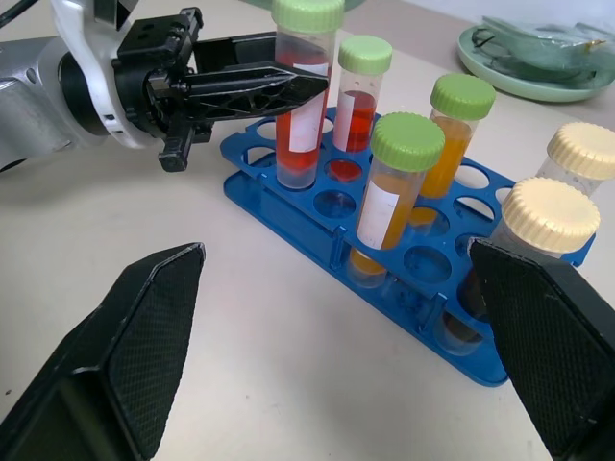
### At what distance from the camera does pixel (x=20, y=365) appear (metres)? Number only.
0.217

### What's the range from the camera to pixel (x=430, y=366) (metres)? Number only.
0.232

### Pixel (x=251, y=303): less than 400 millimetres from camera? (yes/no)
Yes.

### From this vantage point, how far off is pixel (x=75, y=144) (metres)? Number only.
0.224

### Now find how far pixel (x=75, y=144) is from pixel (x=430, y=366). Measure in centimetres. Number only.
25.3

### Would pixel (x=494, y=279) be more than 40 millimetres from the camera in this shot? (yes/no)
Yes.

